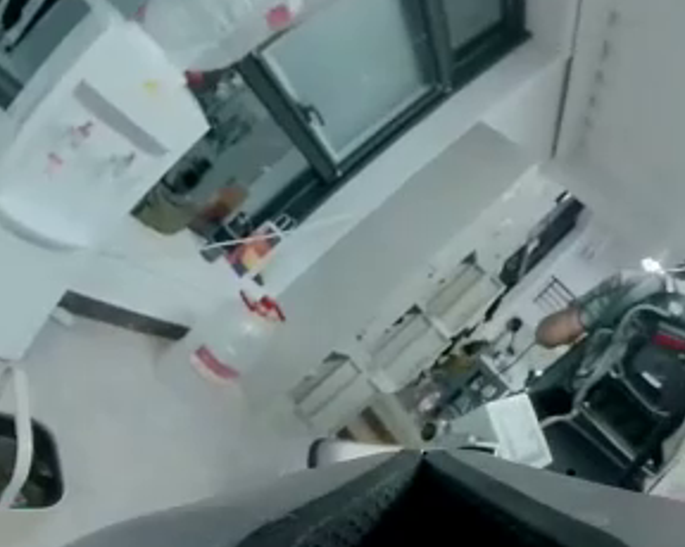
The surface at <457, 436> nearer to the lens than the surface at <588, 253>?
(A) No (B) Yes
(B) Yes
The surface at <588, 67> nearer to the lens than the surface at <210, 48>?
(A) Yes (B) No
(B) No
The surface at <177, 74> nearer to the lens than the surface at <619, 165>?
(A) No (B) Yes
(B) Yes
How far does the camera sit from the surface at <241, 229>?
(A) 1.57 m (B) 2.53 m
(A) 1.57 m
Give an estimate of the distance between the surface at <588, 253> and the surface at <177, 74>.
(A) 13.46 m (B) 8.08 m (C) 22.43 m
(B) 8.08 m
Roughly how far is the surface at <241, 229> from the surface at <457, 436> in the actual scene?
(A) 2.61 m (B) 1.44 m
(B) 1.44 m
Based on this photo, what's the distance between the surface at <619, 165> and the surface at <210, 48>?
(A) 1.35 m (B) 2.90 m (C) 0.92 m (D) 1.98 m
(B) 2.90 m
